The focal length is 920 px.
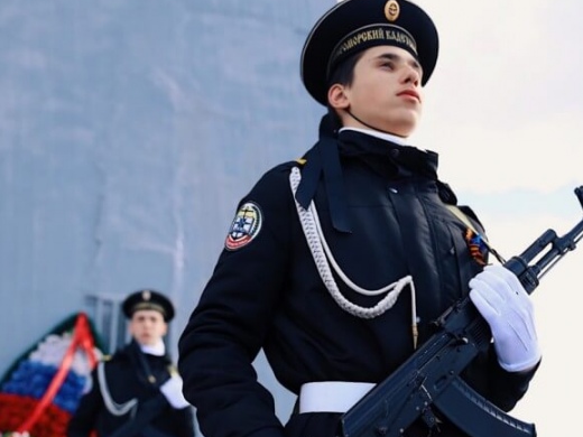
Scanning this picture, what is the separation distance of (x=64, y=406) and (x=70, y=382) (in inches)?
6.2

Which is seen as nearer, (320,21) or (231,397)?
(231,397)

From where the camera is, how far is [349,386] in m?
1.65

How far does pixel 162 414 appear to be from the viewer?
501 centimetres

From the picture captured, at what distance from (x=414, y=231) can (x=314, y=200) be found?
0.68ft

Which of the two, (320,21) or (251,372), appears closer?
(251,372)

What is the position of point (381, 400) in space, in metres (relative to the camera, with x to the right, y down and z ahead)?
(0.16, 0.32, 1.60)

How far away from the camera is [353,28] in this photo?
2.09 m

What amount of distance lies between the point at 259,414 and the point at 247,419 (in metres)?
0.02

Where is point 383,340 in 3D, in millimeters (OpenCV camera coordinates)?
(171, 225, 1690)

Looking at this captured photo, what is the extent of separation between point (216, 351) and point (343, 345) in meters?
0.23

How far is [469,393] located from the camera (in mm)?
1693

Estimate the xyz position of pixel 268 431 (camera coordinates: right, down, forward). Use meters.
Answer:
(-0.04, 0.37, 1.58)

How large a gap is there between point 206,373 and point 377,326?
0.32 m

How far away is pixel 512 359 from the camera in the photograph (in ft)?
5.77

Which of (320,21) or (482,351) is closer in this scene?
(482,351)

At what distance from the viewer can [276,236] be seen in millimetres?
1786

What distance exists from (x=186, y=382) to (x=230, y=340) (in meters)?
0.11

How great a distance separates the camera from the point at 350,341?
1.68m

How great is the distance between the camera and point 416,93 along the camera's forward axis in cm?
195

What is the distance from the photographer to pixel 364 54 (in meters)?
2.02
